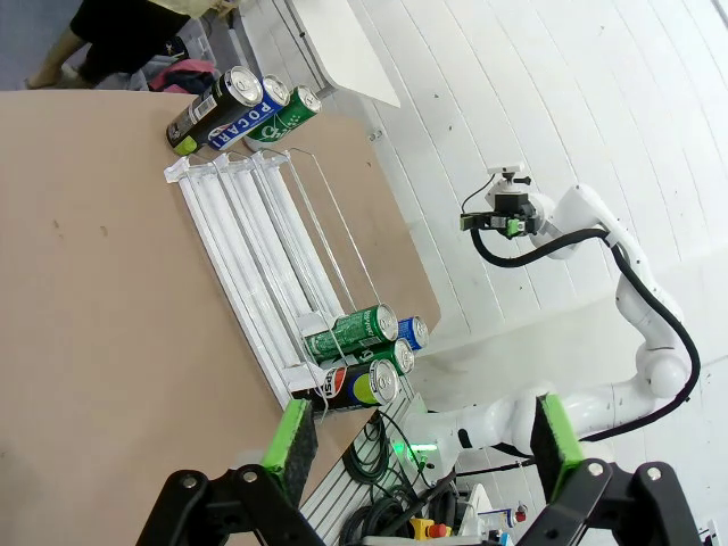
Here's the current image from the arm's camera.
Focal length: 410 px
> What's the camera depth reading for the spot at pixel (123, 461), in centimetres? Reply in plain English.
I'd estimate 31.7 cm.
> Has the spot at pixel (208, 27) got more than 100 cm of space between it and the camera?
yes
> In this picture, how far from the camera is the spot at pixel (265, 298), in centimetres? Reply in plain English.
Depth: 54.6 cm.
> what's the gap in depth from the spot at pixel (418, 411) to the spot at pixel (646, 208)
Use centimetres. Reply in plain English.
The spot at pixel (646, 208) sits 44.4 cm further back.
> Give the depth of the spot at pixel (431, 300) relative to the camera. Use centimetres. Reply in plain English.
The spot at pixel (431, 300) sits about 106.7 cm away.
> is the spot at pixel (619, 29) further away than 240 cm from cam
no
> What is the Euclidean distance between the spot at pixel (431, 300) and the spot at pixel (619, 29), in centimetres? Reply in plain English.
156.1 cm or so.
